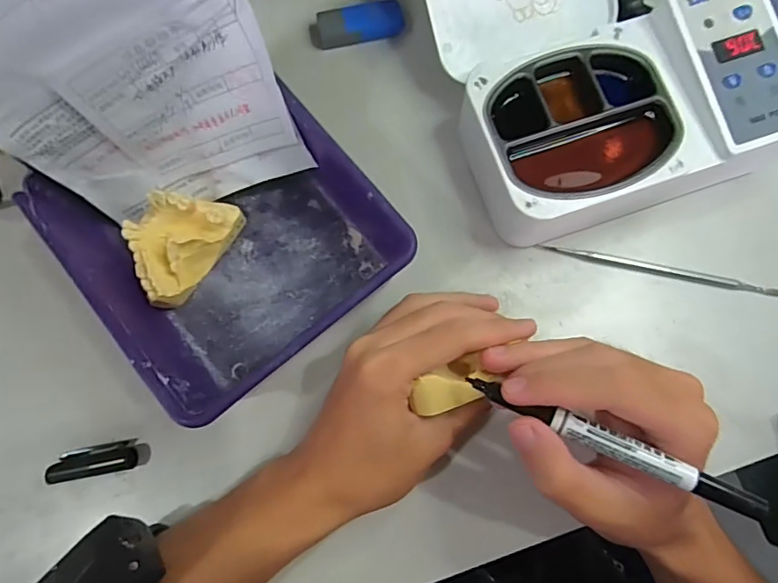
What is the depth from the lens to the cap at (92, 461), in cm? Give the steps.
Edges: (45, 471), (139, 453)
Actual span across the line of sight ≈ 5.8 cm
Span in pixels = √((139 − 45)² + (471 − 453)²) = 96 px
Focal length ≈ 500 px
Distance from the camera = focal length × actual span ÷ span in pixels = 500 × 5.8 ÷ 96 = 30.2 cm
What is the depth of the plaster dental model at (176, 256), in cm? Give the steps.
Edges: (233, 204), (151, 304)
Actual span across the line of sight ≈ 8.2 cm
Span in pixels = √((233 − 151)² + (304 − 204)²) = 129 px
Distance from the camera = focal length × actual span ÷ span in pixels = 500 × 8.2 ÷ 129 = 31.8 cm
